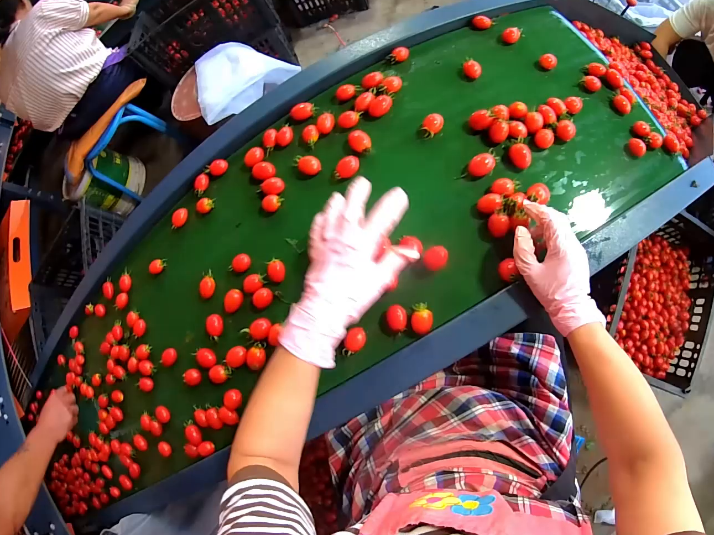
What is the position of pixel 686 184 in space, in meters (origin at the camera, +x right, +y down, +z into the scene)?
(0.479, -0.150, 0.316)

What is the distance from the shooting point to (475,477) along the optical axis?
298 mm

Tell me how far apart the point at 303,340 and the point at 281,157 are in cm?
30.2

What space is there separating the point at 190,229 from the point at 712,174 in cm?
86.1

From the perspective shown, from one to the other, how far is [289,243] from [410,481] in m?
0.347

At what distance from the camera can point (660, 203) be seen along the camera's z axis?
333 millimetres

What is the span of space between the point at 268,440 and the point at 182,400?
287 mm

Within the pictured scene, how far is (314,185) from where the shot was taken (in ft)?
1.578

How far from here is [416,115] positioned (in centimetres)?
46.0

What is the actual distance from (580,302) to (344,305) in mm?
255

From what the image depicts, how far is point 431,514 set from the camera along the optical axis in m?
0.197

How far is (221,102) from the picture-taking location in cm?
81.1

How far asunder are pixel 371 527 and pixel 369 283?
23.8 centimetres

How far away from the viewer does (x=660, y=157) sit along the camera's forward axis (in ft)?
1.156

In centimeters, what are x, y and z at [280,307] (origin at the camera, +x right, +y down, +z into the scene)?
(-10.6, 5.3, 46.3)

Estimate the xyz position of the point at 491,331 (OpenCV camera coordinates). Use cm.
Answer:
(15.4, 7.3, 36.5)

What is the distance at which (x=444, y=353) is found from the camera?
37.7cm

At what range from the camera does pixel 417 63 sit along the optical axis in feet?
1.524
